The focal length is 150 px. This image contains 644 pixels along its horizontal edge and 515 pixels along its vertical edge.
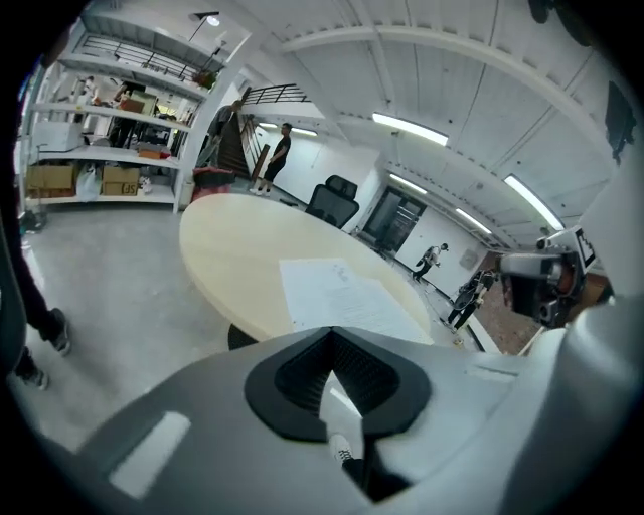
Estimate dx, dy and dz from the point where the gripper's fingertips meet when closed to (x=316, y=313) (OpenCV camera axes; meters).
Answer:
(-0.022, 0.040, 0.123)

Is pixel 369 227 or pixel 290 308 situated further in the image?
pixel 369 227

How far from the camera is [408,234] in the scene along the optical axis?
4.803 meters

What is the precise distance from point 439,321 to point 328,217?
311.8cm

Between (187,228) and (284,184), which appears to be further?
(284,184)

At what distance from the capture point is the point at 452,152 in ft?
6.594

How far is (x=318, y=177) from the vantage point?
4.623m

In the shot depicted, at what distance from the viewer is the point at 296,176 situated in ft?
16.378

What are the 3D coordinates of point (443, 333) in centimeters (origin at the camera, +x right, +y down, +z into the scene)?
(216.1, 144.2, 219.8)

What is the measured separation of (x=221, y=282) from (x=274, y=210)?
0.570m

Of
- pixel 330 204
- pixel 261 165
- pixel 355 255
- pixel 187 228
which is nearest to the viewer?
pixel 187 228

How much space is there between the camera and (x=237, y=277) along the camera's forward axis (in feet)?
0.783

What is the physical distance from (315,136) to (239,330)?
585.0cm

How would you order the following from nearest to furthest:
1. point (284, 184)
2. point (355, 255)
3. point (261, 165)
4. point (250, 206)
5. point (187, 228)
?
1. point (187, 228)
2. point (250, 206)
3. point (355, 255)
4. point (261, 165)
5. point (284, 184)

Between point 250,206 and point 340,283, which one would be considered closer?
point 340,283

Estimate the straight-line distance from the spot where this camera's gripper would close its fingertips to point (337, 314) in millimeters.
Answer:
138

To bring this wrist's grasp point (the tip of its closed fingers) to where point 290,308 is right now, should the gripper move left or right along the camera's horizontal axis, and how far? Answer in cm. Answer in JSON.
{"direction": "left", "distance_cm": 6.3}

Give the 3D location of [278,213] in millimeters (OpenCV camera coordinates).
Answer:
(-224, -198, 701)

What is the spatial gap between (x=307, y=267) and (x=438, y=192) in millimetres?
5155

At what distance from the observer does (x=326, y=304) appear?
0.836 ft

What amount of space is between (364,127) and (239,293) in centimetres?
407.8

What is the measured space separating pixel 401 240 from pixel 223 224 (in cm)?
540.7

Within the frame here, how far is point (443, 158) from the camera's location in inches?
86.67

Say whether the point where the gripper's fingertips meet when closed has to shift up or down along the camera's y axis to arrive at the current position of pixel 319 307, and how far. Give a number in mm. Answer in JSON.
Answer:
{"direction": "down", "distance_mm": 34}

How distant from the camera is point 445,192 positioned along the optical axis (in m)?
3.642

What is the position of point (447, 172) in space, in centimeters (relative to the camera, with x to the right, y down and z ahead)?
(288.3, -194.9, 277.0)

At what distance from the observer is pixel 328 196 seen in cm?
153.9
